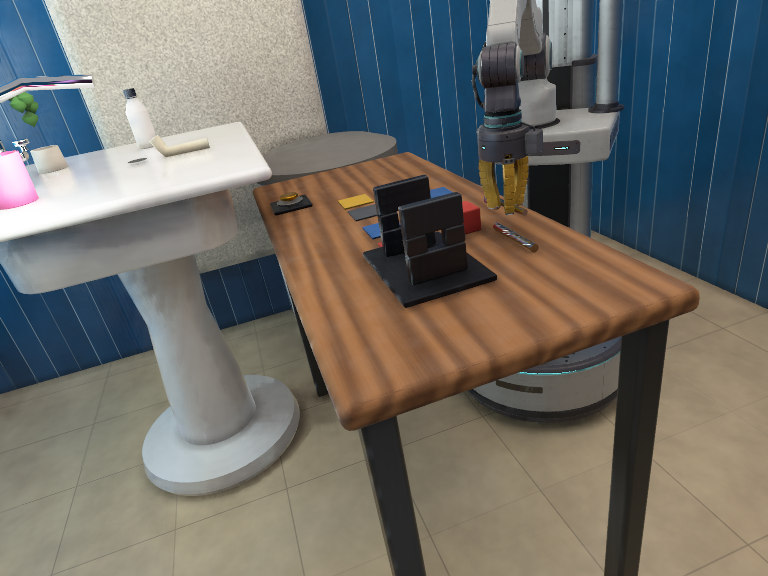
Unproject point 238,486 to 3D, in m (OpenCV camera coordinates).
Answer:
(-0.449, 0.613, 1.572)

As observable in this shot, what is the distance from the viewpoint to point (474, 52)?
2316 mm

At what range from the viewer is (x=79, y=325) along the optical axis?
2249mm

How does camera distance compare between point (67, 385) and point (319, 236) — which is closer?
point (319, 236)

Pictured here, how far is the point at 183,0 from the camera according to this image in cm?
176.4

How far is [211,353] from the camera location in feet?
5.13

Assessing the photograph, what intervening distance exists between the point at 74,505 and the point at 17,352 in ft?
3.13

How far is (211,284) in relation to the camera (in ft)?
7.75

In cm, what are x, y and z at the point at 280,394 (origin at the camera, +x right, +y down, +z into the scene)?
(-37.4, 38.5, 183.8)

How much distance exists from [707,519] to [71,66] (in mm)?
2371

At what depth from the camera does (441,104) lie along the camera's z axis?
7.759ft

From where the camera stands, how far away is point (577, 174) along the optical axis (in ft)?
5.01

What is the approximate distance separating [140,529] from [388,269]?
46.98 inches

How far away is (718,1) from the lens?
5.884 feet

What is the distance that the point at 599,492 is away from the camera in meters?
1.36

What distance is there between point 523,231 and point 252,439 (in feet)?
3.73

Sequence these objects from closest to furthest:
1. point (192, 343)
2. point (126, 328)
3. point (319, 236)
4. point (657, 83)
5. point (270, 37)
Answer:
point (319, 236)
point (192, 343)
point (270, 37)
point (657, 83)
point (126, 328)

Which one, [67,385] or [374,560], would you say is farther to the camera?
[67,385]

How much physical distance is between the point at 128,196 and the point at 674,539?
1451 millimetres

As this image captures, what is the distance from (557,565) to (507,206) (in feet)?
2.86

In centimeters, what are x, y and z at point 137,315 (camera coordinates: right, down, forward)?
(-112.0, 12.5, 231.2)

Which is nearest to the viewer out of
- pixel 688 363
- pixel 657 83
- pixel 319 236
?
pixel 319 236

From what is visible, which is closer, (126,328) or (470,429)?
(470,429)
